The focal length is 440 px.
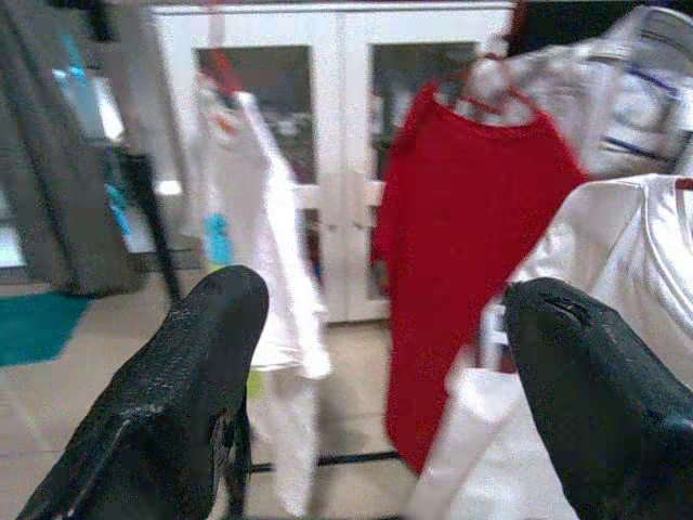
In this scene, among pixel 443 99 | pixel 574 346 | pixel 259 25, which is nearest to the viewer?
pixel 574 346

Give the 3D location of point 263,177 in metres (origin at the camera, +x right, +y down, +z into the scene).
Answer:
(-0.093, -0.090, 0.470)

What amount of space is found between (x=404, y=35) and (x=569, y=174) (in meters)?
0.598

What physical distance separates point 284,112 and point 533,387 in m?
0.987

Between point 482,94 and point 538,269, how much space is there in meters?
0.239

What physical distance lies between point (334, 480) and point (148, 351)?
3.067 feet

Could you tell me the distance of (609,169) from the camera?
0.516m

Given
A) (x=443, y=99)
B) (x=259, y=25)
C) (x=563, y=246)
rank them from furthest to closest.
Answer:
(x=259, y=25) > (x=443, y=99) > (x=563, y=246)

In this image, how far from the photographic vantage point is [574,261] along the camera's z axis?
1.280ft

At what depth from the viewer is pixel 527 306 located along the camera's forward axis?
9.0 centimetres

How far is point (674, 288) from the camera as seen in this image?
297mm

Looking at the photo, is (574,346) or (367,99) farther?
(367,99)

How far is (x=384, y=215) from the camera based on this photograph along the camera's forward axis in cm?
69.1

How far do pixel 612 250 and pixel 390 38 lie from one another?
0.724 metres

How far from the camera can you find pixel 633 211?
0.323m

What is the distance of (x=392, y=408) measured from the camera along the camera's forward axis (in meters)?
0.857

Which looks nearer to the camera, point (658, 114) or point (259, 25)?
point (658, 114)

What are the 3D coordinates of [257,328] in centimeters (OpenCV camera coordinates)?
(-2.1, 1.5, 9.9)

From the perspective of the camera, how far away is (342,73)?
91.9 centimetres

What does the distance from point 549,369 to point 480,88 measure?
52.8 centimetres

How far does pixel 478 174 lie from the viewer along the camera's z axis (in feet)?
1.740

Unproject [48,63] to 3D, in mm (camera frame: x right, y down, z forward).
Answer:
(-713, -466, 1027)

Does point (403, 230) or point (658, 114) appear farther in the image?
point (403, 230)
